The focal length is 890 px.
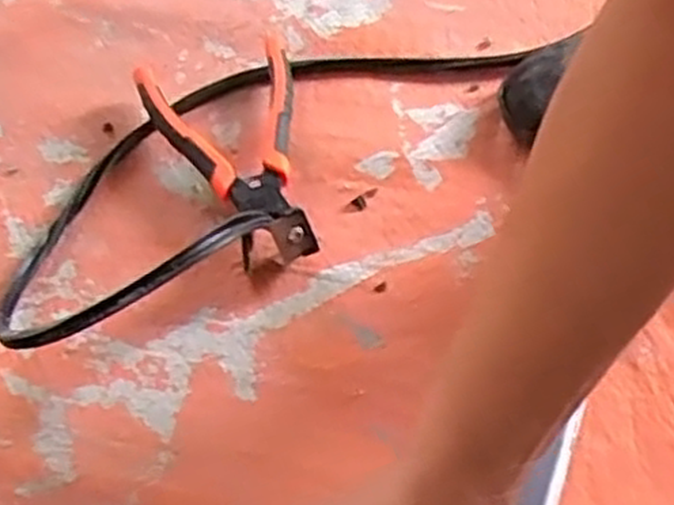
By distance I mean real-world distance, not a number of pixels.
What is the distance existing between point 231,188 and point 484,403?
238 mm

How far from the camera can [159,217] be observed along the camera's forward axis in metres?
0.522

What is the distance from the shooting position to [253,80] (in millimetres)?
579

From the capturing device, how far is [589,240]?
30.3 centimetres

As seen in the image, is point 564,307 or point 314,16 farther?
point 314,16

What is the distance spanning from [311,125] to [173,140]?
8.8cm

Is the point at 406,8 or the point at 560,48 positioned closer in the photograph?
the point at 560,48

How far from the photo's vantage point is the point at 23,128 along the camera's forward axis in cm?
55.9

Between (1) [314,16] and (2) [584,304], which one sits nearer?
(2) [584,304]

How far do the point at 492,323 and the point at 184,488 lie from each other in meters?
0.196

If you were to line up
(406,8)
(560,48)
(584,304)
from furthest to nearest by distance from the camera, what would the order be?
(406,8), (560,48), (584,304)

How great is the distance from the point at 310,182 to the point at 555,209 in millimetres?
252

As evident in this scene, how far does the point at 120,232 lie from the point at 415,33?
0.243m

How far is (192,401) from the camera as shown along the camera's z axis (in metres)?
0.461

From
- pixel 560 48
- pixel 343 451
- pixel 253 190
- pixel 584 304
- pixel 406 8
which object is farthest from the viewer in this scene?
pixel 406 8

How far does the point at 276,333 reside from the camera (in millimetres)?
483

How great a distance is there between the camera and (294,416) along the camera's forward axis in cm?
45.4

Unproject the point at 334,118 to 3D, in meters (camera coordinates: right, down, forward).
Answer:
(-0.001, -0.086, 0.566)

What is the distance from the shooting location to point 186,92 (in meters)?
0.585

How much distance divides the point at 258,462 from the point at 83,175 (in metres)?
0.217

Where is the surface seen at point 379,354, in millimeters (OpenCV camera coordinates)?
(22, 54, 473)

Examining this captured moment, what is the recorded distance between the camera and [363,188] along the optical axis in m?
0.533

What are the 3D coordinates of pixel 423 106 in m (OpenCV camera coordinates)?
(0.055, -0.094, 0.570)
